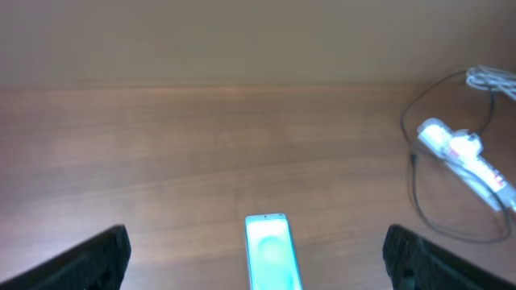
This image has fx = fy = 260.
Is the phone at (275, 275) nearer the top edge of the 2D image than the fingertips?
No.
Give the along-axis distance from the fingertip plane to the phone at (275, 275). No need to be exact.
18 centimetres.
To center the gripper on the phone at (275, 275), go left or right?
Right.
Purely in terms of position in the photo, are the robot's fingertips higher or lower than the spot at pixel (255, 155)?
Lower.
